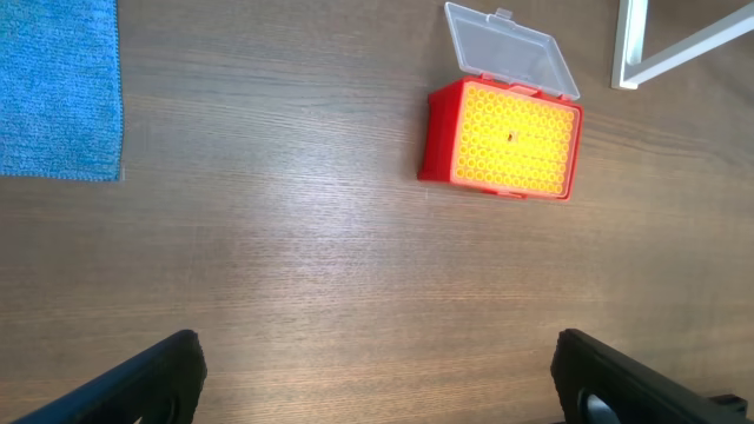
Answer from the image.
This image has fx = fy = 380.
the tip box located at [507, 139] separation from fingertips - 276 mm
